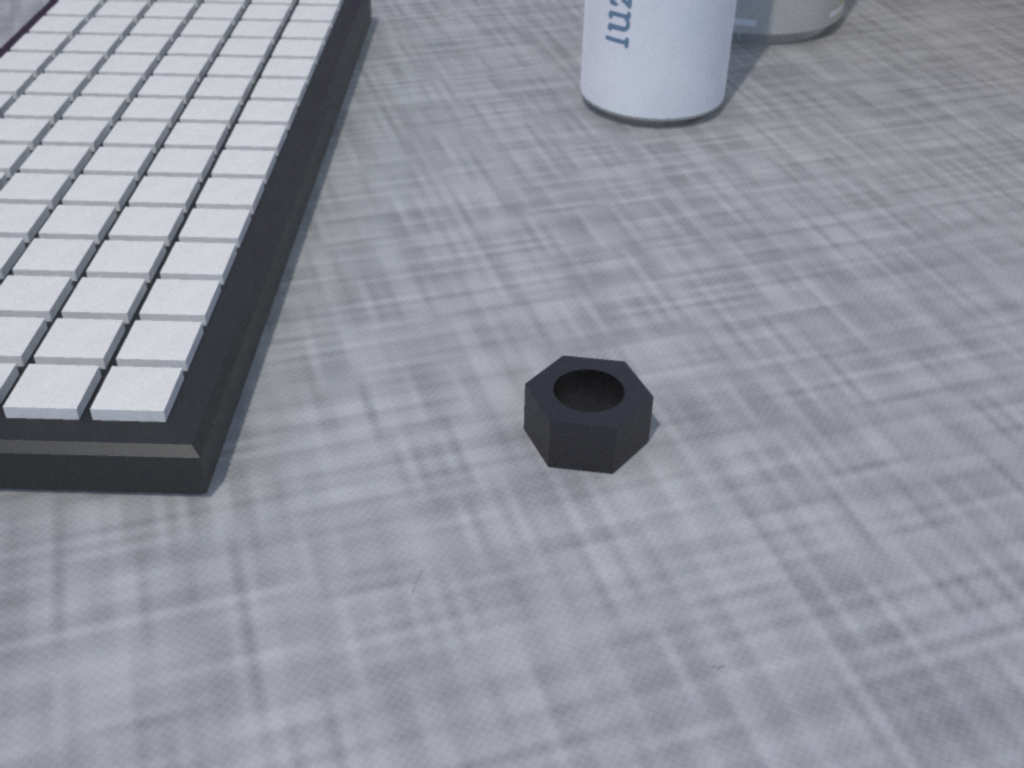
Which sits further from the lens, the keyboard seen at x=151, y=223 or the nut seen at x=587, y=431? keyboard
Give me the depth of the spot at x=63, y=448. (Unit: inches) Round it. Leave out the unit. 10
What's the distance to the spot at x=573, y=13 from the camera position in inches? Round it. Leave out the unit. 20
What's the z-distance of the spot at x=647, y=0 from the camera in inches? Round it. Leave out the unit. 15
